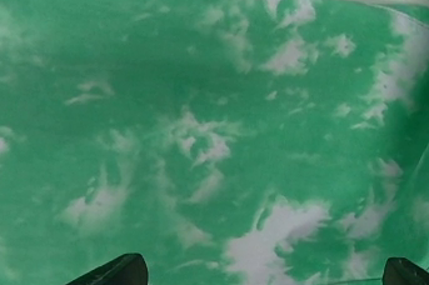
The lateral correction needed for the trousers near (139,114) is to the left.
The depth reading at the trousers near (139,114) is 10 in.
